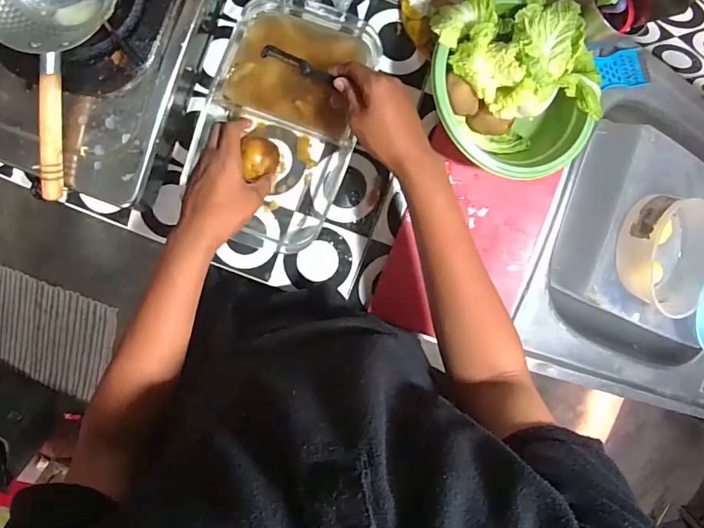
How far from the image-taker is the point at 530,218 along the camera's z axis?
611mm

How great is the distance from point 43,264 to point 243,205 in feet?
4.048

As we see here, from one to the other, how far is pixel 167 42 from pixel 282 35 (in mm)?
155

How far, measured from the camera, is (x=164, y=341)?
404mm

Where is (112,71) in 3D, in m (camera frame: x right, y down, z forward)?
(-0.241, -0.196, 0.412)

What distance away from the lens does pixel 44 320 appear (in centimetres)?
136.1

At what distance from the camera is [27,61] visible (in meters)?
0.393

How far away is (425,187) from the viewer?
17.67 inches

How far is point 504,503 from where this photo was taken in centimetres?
23.2

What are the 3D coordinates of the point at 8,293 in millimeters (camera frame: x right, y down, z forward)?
(-1170, 128, 1325)

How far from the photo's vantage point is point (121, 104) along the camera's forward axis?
0.427 meters

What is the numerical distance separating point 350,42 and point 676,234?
1.898 feet

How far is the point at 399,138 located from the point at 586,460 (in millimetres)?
334

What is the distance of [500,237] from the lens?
611mm

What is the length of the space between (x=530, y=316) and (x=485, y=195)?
0.191 m

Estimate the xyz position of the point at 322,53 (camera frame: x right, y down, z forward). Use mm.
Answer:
(-31, -256, 540)

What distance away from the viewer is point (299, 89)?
541 mm
